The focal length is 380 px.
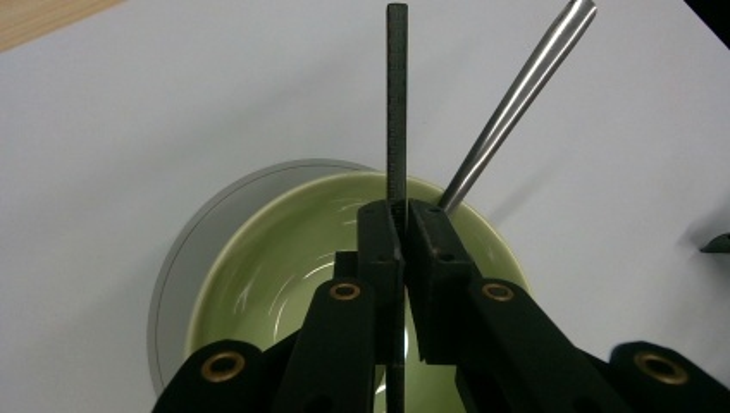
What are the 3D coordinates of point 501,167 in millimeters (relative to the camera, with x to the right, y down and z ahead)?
(85, -24, 233)

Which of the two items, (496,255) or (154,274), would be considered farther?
(154,274)

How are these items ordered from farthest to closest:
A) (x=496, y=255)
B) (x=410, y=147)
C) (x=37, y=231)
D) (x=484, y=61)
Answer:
(x=484, y=61)
(x=410, y=147)
(x=37, y=231)
(x=496, y=255)

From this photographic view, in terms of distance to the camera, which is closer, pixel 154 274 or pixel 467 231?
pixel 467 231

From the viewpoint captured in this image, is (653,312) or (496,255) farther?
(653,312)

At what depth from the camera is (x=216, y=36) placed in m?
0.208

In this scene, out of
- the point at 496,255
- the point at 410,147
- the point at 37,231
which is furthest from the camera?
the point at 410,147

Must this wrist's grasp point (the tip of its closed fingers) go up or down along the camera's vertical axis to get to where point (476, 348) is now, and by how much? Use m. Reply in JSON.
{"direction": "down", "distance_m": 0.018}

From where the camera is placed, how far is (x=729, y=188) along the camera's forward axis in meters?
0.276

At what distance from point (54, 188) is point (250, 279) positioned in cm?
11.0

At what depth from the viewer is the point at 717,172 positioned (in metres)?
0.277

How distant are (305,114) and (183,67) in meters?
0.069

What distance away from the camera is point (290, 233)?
145mm

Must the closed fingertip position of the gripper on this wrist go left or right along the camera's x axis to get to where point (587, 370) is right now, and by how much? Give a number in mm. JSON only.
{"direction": "right", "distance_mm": 22}

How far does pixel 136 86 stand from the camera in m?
0.191

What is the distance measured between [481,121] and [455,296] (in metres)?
0.186

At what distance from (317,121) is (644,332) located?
23.8cm

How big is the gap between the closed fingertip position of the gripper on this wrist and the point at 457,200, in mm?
35

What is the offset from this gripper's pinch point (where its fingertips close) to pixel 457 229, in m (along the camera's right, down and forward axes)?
(0.027, 0.002, 0.036)

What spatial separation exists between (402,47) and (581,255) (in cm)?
20.1

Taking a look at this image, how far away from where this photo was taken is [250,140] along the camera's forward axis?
198 millimetres

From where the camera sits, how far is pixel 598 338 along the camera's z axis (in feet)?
0.728

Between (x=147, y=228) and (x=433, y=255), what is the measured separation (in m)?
0.153

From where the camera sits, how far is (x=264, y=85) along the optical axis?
8.19 inches

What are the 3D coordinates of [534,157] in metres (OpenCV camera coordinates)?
(0.110, -0.032, 0.241)

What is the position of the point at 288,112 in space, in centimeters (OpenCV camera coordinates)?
(-4.3, -5.2, 20.7)

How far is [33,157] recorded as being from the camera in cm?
17.2
